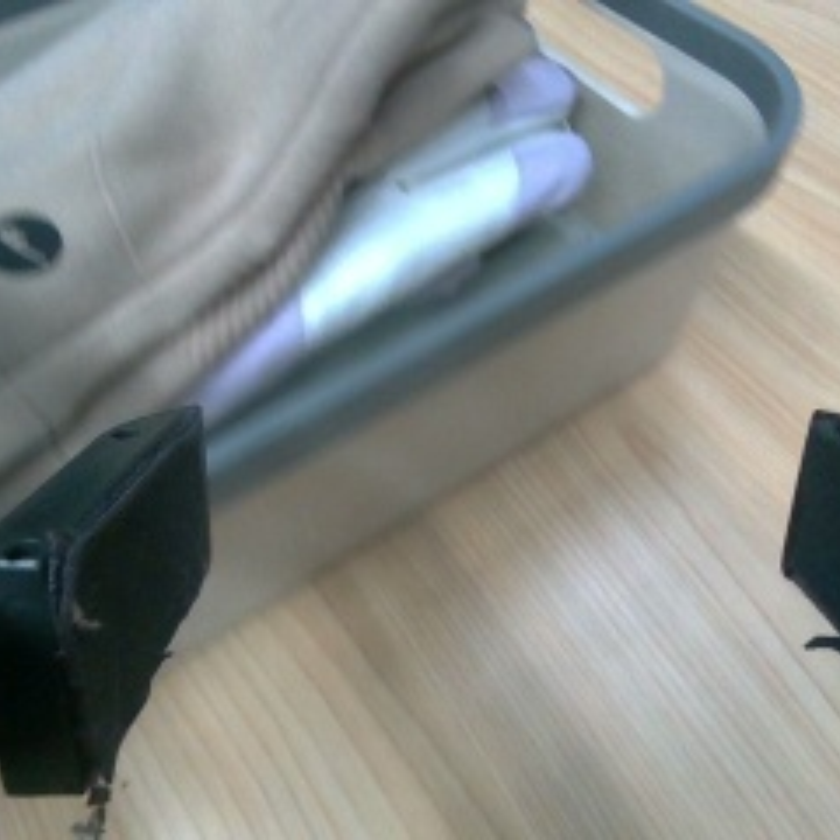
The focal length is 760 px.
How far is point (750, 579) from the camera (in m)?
0.209
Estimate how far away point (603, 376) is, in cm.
22.4
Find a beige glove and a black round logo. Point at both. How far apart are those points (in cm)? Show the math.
Beige glove: pixel (71, 246), depth ~ 16.2 cm
Black round logo: pixel (19, 243), depth ~ 16.0 cm
Difference in the image plane ~ 1.0 cm
Depth difference = 16.2 - 16.0 = 0.2 cm
Total distance = sqrt(difference in the image plane**2 + depth difference**2) = sqrt(1.0**2 + 0.2**2) = 1.0 cm
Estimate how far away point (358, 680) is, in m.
0.198
